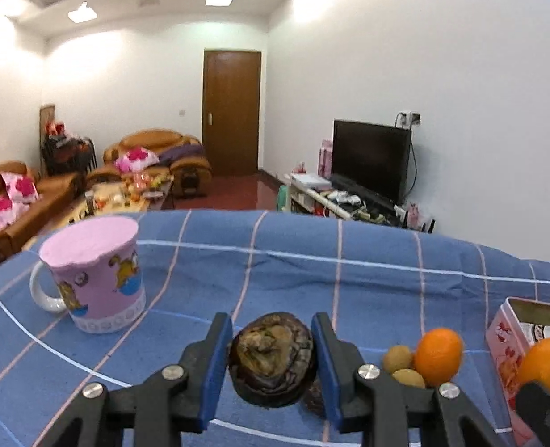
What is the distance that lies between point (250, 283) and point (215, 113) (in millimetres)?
4116

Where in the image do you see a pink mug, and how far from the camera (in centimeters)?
(96, 277), 18.1 centimeters

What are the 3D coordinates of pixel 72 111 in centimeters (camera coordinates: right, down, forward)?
(-299.7, -178.3, 303.1)

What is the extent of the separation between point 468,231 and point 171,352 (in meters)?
1.40

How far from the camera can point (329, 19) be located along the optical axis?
2.06 meters

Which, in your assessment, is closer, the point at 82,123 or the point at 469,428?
the point at 469,428

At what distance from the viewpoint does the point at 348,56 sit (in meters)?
1.93

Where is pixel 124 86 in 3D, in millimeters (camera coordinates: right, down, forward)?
(-2184, -2094, 3236)

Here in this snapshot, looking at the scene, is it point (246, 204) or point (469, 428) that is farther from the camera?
point (246, 204)

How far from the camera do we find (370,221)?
4.593ft

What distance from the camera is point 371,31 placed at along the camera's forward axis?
1596 mm

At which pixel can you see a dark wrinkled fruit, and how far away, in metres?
(272, 364), 0.091 metres

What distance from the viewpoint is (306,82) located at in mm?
2698

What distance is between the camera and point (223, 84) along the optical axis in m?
3.77

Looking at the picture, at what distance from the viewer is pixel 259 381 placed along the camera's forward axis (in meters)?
0.09

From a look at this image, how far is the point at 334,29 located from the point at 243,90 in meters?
2.15

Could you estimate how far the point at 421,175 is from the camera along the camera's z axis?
1411 millimetres

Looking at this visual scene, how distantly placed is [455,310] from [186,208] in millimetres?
2910

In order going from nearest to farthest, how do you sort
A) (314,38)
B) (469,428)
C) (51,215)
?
1. (469,428)
2. (51,215)
3. (314,38)

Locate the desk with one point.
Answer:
(368,268)
